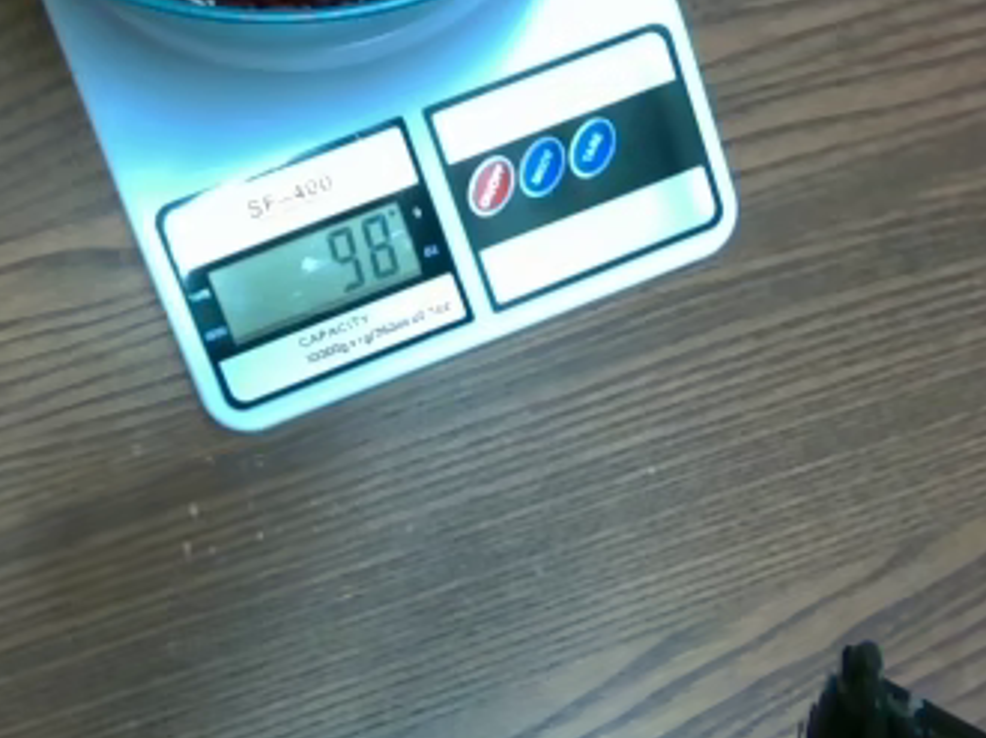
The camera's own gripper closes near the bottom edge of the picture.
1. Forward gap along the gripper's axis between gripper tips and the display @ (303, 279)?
around 16.6 cm
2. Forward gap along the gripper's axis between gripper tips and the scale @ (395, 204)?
around 17.4 cm
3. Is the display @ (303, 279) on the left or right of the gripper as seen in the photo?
left
